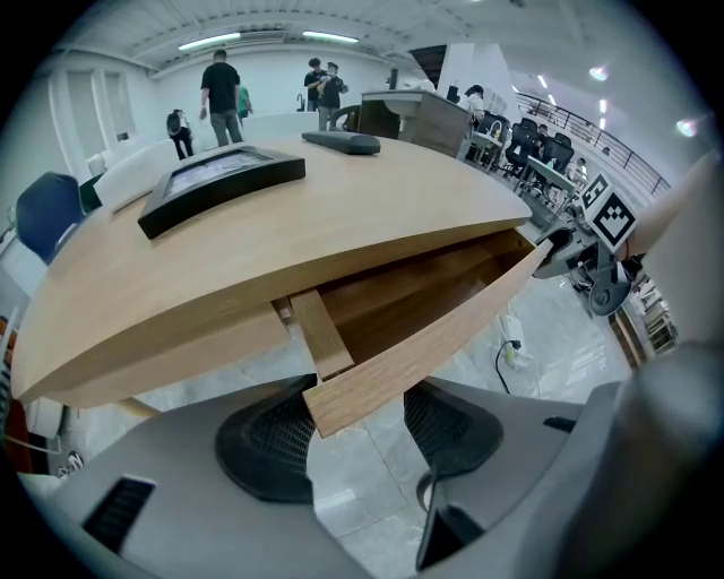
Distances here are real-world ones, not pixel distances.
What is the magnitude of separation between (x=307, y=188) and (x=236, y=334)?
0.398ft

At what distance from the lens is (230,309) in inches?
2.13

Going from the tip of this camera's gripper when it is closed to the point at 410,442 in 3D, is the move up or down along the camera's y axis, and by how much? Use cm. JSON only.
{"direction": "down", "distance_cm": 34.1}

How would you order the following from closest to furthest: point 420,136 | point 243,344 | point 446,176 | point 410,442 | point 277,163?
point 277,163
point 243,344
point 446,176
point 410,442
point 420,136

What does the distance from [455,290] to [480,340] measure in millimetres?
566

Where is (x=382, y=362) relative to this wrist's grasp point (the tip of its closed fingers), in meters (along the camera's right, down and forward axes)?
(0.002, -0.022, -0.041)

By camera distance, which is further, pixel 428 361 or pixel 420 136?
pixel 420 136

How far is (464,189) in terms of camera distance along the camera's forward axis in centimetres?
15.5

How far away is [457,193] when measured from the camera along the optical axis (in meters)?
0.14

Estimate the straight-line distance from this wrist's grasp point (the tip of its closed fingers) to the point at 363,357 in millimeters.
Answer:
10

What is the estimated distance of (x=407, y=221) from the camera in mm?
85

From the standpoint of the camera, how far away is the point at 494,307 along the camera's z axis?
0.307 feet

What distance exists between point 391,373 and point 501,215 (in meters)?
0.17

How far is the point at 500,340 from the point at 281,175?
0.81 meters

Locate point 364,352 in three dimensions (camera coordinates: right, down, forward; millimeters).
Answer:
(3, 45, 117)

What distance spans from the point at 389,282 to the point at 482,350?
608mm

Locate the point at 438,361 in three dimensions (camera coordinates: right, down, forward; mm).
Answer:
(36, 33, 72)

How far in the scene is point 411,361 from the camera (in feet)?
0.23

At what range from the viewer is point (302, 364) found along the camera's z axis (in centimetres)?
43.7

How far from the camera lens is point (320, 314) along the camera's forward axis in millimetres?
77

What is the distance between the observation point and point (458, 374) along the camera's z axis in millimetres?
464

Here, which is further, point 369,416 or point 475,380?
point 475,380

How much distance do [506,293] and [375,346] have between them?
103 mm

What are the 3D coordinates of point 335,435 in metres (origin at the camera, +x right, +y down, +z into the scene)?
(-0.062, 0.357, 0.338)

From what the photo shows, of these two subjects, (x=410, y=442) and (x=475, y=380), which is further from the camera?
(x=475, y=380)

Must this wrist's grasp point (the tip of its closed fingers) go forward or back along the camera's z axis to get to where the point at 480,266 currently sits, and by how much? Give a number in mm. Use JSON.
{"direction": "forward", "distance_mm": 69}

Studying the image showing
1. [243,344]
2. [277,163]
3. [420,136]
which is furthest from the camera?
[420,136]
